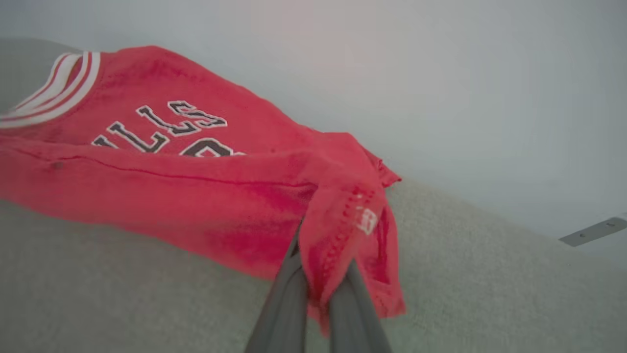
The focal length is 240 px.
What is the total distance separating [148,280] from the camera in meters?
0.18

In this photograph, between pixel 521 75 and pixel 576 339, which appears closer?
pixel 576 339

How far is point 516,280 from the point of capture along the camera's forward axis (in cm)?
21.4

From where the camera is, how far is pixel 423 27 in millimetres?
259

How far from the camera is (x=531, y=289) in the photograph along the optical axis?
8.31 inches

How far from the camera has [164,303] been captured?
0.17 meters

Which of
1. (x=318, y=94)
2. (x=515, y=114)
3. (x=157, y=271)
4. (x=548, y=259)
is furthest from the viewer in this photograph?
(x=318, y=94)

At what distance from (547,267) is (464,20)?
25.9 centimetres

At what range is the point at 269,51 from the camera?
1.156ft

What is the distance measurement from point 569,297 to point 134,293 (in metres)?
0.37

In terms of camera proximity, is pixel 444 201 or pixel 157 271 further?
pixel 444 201

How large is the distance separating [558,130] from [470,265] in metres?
0.23

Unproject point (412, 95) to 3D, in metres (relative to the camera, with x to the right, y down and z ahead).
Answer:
(0.135, -0.111, 0.326)

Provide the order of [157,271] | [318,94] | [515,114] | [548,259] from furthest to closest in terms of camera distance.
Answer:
[318,94] → [515,114] → [548,259] → [157,271]

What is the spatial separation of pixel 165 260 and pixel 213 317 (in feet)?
0.19

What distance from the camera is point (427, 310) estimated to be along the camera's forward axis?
18.8 cm

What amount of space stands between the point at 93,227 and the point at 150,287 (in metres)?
0.07

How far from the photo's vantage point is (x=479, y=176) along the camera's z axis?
39.1 centimetres

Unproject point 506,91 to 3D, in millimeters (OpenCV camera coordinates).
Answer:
(228, -102, 278)

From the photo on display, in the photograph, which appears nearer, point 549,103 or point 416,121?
point 549,103

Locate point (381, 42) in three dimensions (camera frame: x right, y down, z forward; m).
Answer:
(0.082, -0.162, 0.287)

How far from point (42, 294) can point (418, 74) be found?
16.32 inches

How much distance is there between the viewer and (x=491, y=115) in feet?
1.01
